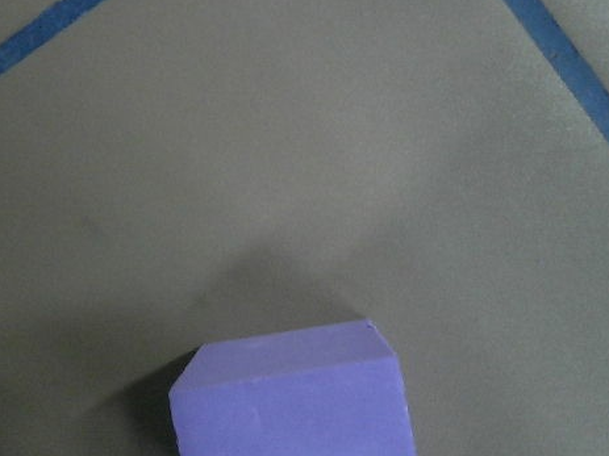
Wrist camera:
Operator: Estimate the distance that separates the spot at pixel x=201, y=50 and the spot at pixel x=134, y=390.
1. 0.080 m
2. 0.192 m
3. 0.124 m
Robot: 3
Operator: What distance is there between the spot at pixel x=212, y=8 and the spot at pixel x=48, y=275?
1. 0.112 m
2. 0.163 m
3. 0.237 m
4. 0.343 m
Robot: 1
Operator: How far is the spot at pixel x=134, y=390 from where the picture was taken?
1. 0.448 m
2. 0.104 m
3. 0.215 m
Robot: 3
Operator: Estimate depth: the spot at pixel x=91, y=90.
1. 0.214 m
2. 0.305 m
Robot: 1
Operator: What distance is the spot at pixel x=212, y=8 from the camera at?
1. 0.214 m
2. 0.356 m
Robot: 1
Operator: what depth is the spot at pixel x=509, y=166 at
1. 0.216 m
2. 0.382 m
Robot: 1
